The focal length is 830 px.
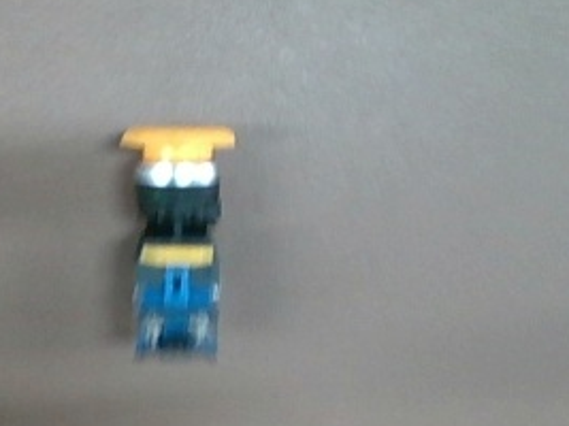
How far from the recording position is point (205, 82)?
0.310 m

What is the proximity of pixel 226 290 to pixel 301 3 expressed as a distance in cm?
10.8

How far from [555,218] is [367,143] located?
79 mm

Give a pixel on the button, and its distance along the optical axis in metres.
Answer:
[175,243], 0.286 metres

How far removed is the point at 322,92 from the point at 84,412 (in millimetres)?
152

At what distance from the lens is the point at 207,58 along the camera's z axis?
309mm

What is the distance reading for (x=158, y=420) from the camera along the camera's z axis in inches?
12.60

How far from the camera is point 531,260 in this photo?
34.0 cm

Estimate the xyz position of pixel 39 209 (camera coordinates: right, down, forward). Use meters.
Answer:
(-0.092, -0.002, 0.303)

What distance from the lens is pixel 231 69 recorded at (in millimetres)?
311

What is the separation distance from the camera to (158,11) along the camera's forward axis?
0.997ft

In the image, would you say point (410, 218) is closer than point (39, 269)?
No

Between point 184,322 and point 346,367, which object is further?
point 346,367

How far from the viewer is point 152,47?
12.00 inches

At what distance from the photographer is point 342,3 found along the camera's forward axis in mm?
316

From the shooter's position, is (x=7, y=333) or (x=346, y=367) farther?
(x=346, y=367)

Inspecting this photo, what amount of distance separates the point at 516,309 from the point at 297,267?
8.9 cm

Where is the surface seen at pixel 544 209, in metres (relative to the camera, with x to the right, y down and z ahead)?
(0.097, 0.000, 0.338)
